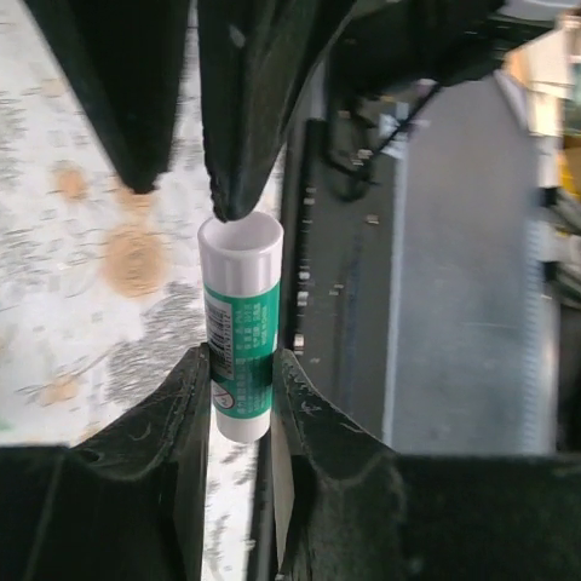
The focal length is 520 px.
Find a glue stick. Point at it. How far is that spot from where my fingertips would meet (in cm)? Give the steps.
Where the fingertips would meet: at (240, 361), depth: about 14.9 cm
Glue stick: at (240, 245), depth: about 11.7 cm
Forward = object depth - fingertip depth = 11.7 - 14.9 = -3.2 cm
Right of the fingertips: about 0.0 cm
Down from the fingertips: about -3.0 cm
Straight-line distance = sqrt(forward^2 + right^2 + down^2) = sqrt((-3.2)^2 + 0.0^2 + (-3.0)^2) = 4.4 cm
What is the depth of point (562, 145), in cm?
295.6
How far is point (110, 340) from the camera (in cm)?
28.0
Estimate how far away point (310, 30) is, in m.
0.085
